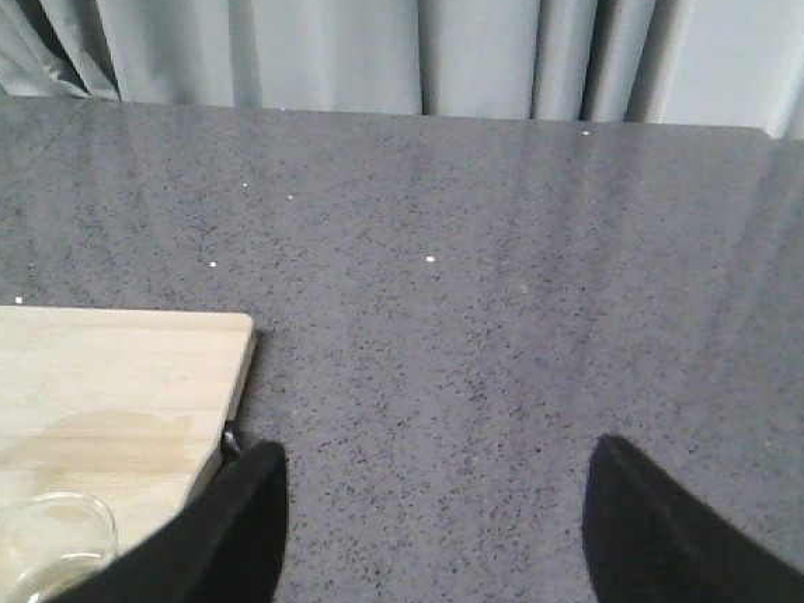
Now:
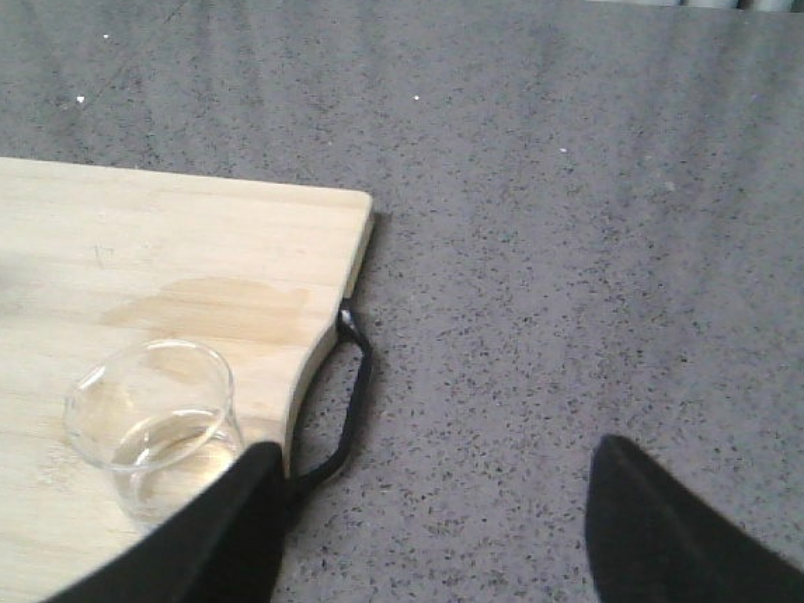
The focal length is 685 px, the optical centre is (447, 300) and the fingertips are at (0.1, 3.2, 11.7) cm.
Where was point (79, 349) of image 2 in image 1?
out of view
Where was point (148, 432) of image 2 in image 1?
[36, 577]
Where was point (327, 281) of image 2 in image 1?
[211, 405]
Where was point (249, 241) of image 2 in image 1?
[133, 372]
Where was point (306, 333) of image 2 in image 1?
[191, 459]
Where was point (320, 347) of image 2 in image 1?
[205, 471]
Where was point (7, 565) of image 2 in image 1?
out of view
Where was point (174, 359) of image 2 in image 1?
[59, 509]
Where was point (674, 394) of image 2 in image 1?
[530, 483]
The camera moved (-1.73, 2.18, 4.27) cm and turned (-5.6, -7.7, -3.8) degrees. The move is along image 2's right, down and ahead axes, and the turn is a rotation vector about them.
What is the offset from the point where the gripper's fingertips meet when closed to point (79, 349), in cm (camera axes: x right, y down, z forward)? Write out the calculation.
Match in image 1: out of view, so can't triangulate
Depth ≈ 30.3 cm
Right of the camera ≈ -16.1 cm
Down from the camera ≈ 2.2 cm
Offset = (right, down, depth) - fingertips = (-16.1, 2.2, 30.3) - (0.1, 3.2, 11.7) = (-16.2, -1.0, 18.6) cm
Between the fingers? no
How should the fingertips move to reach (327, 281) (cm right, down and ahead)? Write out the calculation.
Match in image 1: (211, 405)
Lens distortion: small
Without the rotation = (211, 405) rotated by (5.6, 7.7, 3.8) degrees = (308, 323)
Shift in y = 323 - 281 = 42 px
Pixels from centre = 323 - 300 = 23 px
Depth = (focal length × move down - pixels from centre × move ahead) / shift = (685 × 2.18 - 23 × 4.27) / 42 = (1493.3 - 98.21) / 42 = 1395.09 / 42 = 33.2 cm
Right of the camera = (x - centre x) × depth / focal length = (327 - 447) × 33.2 / 685 = -5.8 cm
Down from the camera = (y - centre y) × depth / focal length = (281 - 300) × 33.2 / 685 = -0.9 cm
Offset = (right, down, depth) - fingertips = (-5.8, -0.9, 33.2) - (0.1, 3.2, 11.7) = (-5.9, -4.1, 21.5) cm
Between the fingers? no
